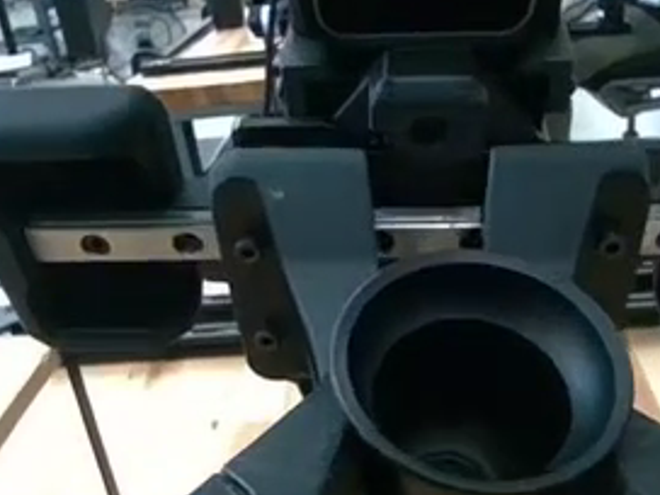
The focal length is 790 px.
What's the depth of the spot at (270, 188) in this frame (millimetres)? Answer: About 146 mm from the camera.
How far is the spot at (202, 127) away from the spot at (115, 141) (millimetres)? Answer: Around 1913 mm, point to point.
depth check: the spot at (129, 370) vs the spot at (202, 127), which is farther Answer: It would be the spot at (202, 127).
How far is the spot at (115, 141) from where the picture was taken (millimetres)? Answer: The depth is 158 mm.
How far into the scene is the spot at (23, 195), counting from the camera (millimetres)? Answer: Its depth is about 170 mm.
Quick check: how far is the spot at (270, 188) from the spot at (362, 435) (millimetres)? Answer: I'd say 71 mm.
How far are the spot at (129, 370) and the spot at (282, 493) from each other (millimetres)? Answer: Best guess: 634 mm.
Say the depth of the spot at (362, 435). I need it in millimetres. Answer: Maybe 84 mm.
